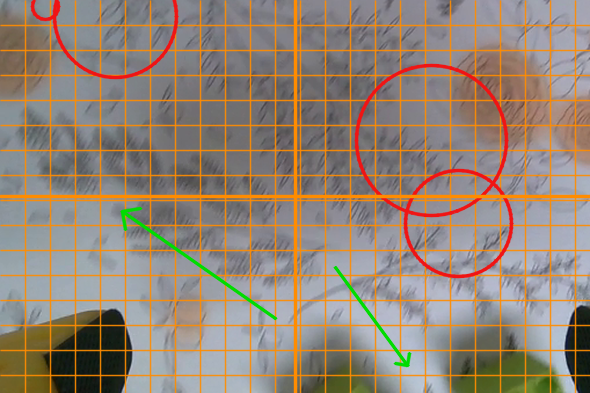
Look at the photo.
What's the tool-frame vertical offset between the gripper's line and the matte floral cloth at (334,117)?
Shift 15 mm up to line up.
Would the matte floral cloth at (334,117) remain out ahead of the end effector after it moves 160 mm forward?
No.
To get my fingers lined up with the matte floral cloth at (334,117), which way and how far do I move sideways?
Just about 3 mm to the left.
